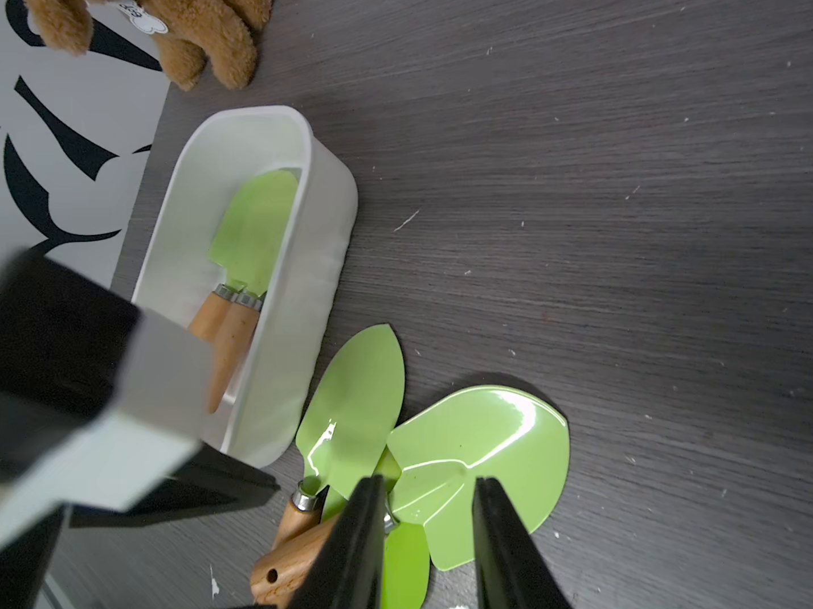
Where would the white storage box at pixel (248, 142) land, bottom or top, once the image is given a quarter-turn clockwise?
(a) bottom (b) top
Answer:
b
If the arm reached for the image centre instead of the white storage box at pixel (248, 142), which way would it be off from the white storage box at pixel (248, 142), right or left?
(a) left (b) right
Answer:
b
Should someone push the brown handle at pixel (282, 569) rightward, as the camera sees it, to bring it within the gripper's reach?
(a) yes (b) no
Answer:
a
